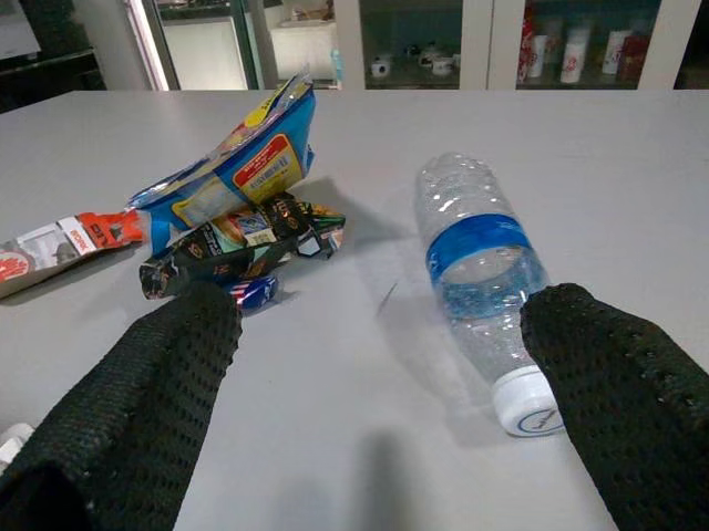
The small dark wrapper at pixel column 239, row 246 or pixel column 359, row 229: which one is farther away from the camera? pixel column 359, row 229
Estimate how far from the lens the white cap at pixel column 530, row 404 is. I need it in inches. Just the number. 6.2
what is distance between the small dark wrapper at pixel column 239, row 246 and the white cap at pixel column 530, row 404
I need it in inches. Just the number. 7.0
Which lies at a shorter distance from the camera: pixel column 503, row 258 or pixel column 222, row 199? pixel column 503, row 258
